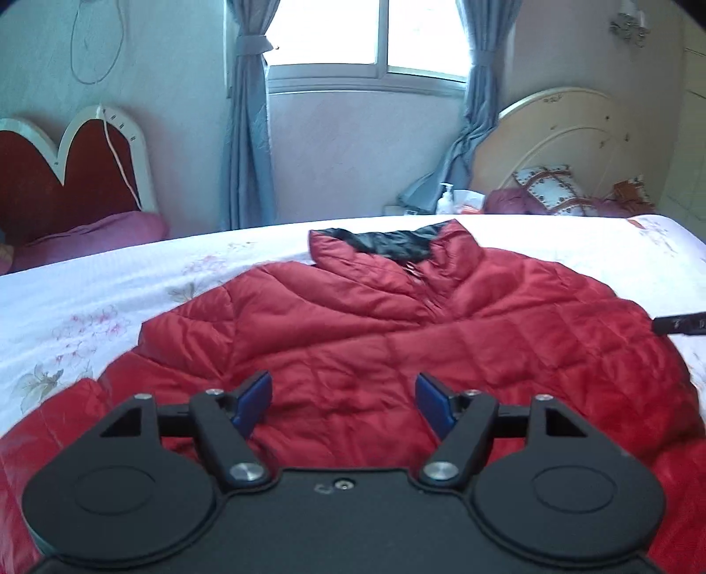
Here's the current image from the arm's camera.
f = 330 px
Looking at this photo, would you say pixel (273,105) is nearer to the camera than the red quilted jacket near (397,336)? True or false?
false
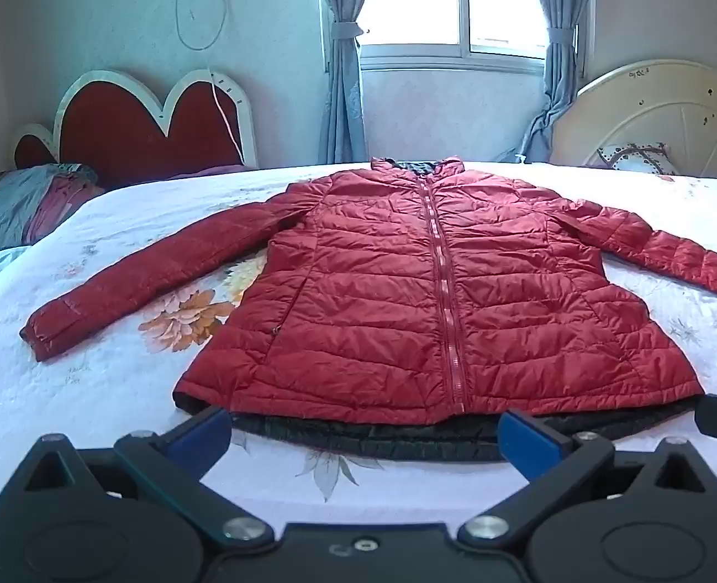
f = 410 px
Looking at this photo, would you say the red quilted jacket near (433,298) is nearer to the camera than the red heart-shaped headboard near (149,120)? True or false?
true
